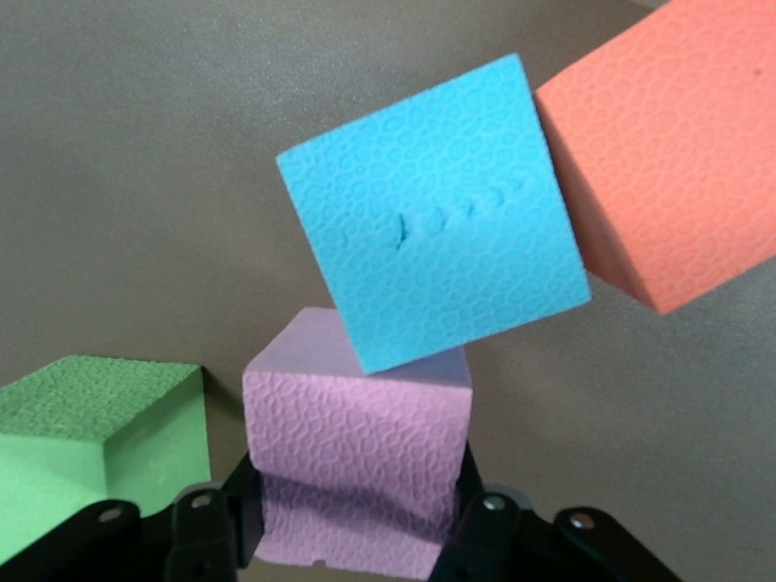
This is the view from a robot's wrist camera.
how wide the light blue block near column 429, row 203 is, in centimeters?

5.8 centimeters

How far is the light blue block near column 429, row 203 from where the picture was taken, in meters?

Roughly 0.109 meters from the viewpoint.

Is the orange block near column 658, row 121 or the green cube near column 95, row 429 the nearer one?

The orange block is the nearer one.

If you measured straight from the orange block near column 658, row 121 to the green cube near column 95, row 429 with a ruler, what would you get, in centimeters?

That's roughly 17.6 centimeters.

